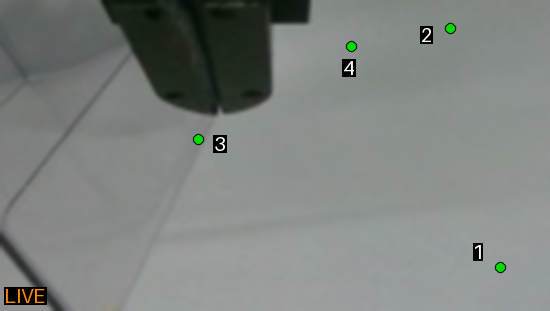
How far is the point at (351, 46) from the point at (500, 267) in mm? About 86 mm.
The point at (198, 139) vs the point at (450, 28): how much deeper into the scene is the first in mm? About 35 mm.
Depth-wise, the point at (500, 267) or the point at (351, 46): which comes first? The point at (351, 46).
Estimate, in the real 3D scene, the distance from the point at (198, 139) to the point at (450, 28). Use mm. About 77 mm.
